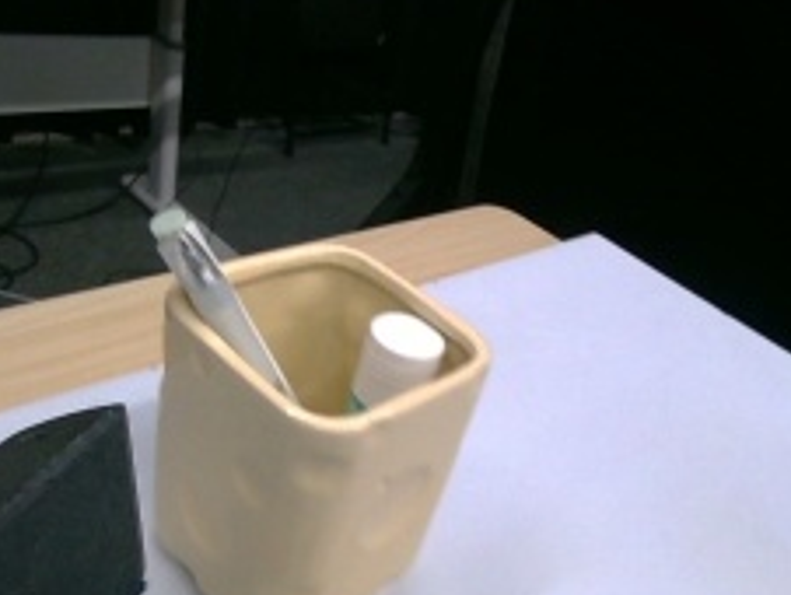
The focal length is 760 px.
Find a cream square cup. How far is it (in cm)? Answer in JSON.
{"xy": [299, 488], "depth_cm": 21.0}
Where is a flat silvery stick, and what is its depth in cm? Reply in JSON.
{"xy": [222, 302], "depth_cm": 21.8}
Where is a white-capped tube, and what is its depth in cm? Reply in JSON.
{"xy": [400, 351], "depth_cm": 24.4}
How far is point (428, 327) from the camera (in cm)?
25.8
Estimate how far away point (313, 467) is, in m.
0.205
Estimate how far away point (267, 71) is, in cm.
233.0
